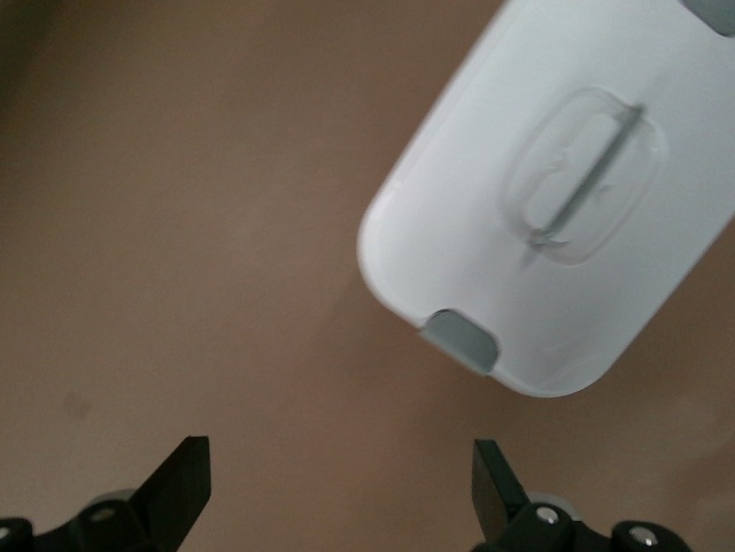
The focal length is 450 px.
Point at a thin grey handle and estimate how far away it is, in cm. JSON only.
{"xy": [542, 236], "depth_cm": 35.5}
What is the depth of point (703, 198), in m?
0.355
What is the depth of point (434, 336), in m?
0.354
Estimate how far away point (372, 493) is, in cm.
54.6
